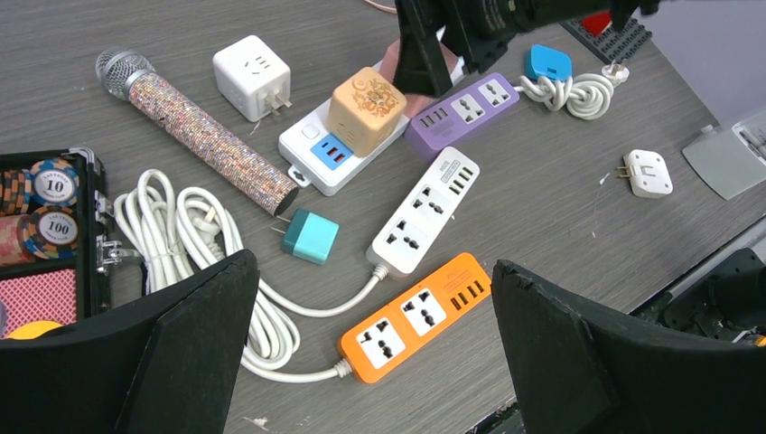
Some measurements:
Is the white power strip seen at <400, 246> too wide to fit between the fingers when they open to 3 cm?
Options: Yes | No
Yes

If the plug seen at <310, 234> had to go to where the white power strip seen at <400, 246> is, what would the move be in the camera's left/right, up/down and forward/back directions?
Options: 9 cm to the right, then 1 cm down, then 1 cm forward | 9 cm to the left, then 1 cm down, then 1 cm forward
9 cm to the right, then 1 cm down, then 1 cm forward

